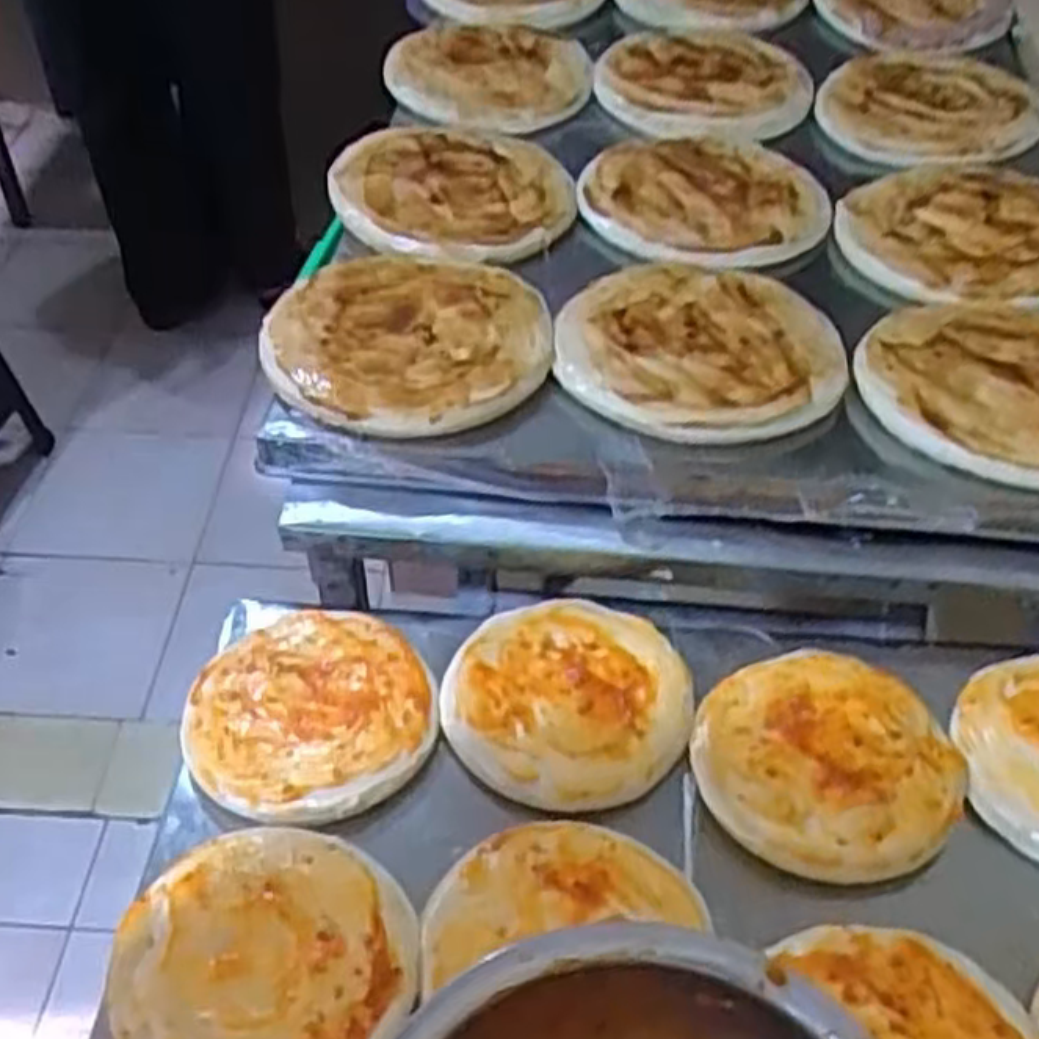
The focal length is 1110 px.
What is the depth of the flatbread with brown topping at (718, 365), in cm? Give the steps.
Edge pixels: (554, 340), (849, 372)
Actual span ≈ 20.8 cm
Apparent span = sqrt((849 - 554)^2 + (372 - 340)^2) = 297 px
Distance = focal length * actual span / apparent span = 1110 * 20.8 / 297 = 77.7 cm
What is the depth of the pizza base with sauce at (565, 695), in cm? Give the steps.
Edge pixels: (438, 703), (694, 703)
Actual span ≈ 15.5 cm
Apparent span = 694 - 438 = 256 px
Distance = focal length * actual span / apparent span = 1110 * 15.5 / 256 = 67.2 cm
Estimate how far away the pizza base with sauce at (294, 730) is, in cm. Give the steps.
Edge pixels: (180, 721), (438, 721)
Actual span ≈ 15.4 cm
Apparent span = 438 - 180 = 258 px
Distance = focal length * actual span / apparent span = 1110 * 15.4 / 258 = 66.3 cm
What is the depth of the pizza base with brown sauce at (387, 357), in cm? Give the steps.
Edge pixels: (259, 346), (553, 346)
Actual span ≈ 20.8 cm
Apparent span = 553 - 259 = 294 px
Distance = focal length * actual span / apparent span = 1110 * 20.8 / 294 = 78.5 cm
